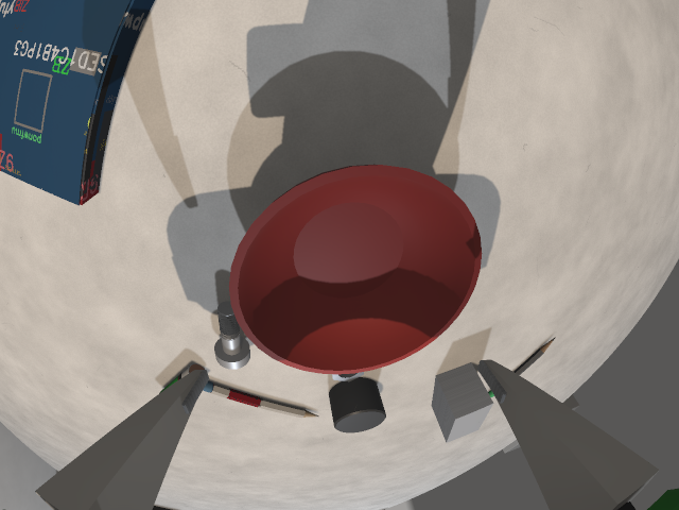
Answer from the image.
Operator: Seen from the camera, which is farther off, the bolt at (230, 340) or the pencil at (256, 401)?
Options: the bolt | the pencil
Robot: the pencil
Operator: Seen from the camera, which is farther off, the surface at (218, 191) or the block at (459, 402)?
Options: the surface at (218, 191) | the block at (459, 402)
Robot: the block at (459, 402)
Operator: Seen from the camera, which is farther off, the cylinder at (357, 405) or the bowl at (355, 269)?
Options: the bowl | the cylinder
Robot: the cylinder
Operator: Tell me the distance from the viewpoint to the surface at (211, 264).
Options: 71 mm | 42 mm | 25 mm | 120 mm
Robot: 120 mm
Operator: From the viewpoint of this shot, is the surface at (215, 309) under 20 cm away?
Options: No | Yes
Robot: Yes
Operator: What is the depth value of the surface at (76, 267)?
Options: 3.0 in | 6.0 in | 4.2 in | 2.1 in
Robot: 4.2 in
